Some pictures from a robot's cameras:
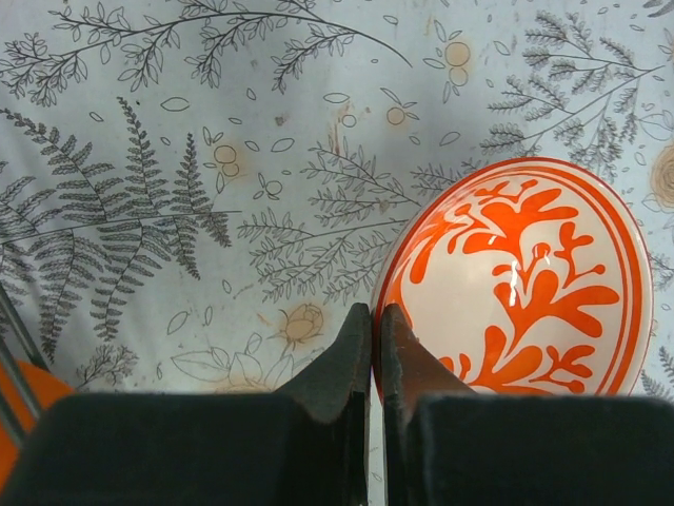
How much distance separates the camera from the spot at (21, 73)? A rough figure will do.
Estimated at 0.18 m.
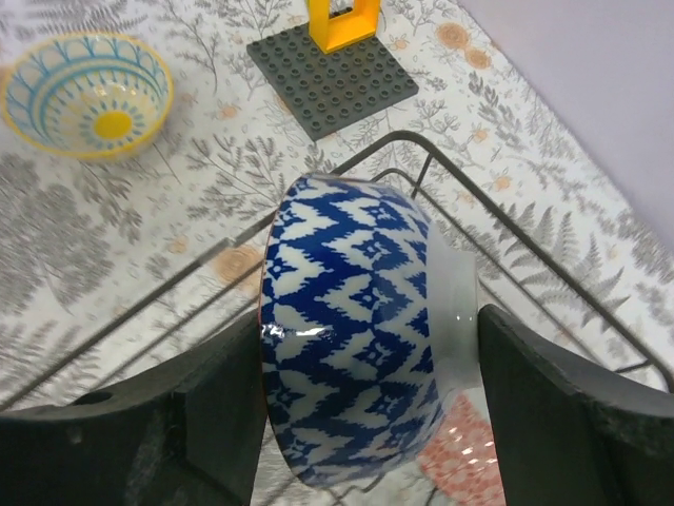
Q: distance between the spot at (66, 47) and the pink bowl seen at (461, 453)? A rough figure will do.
About 0.44 m apart.
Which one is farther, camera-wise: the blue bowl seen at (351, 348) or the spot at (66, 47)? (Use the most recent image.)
It's the spot at (66, 47).
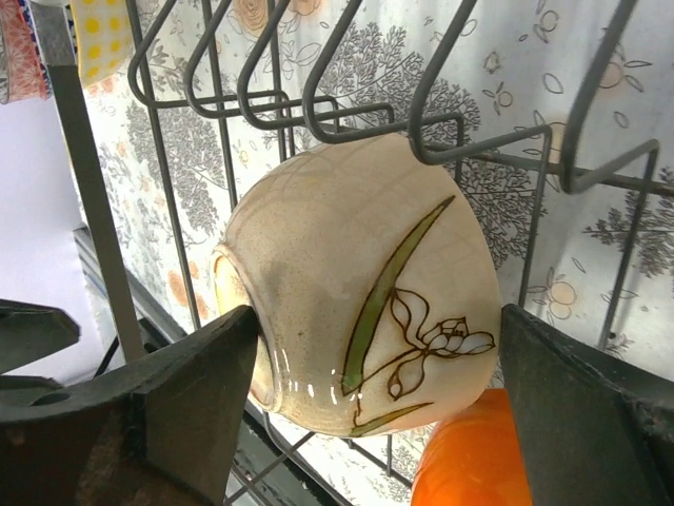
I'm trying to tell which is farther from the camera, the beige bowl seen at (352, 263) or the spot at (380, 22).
The spot at (380, 22) sits farther back.
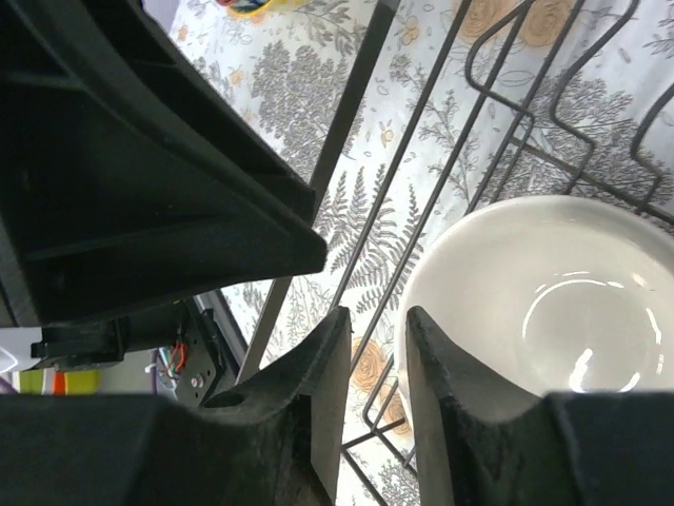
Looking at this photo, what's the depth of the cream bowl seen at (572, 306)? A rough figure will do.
Around 0.20 m.
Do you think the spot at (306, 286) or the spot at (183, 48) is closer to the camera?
the spot at (306, 286)
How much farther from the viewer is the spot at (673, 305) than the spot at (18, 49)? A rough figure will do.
0.08 m more distance.
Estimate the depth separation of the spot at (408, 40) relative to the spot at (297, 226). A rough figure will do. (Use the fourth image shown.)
Something like 0.15 m.
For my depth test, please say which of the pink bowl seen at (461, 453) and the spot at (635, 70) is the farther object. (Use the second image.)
Probably the spot at (635, 70).
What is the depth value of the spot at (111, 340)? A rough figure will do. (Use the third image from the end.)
About 0.36 m.
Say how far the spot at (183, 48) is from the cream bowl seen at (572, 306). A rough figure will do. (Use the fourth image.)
Close to 0.50 m.
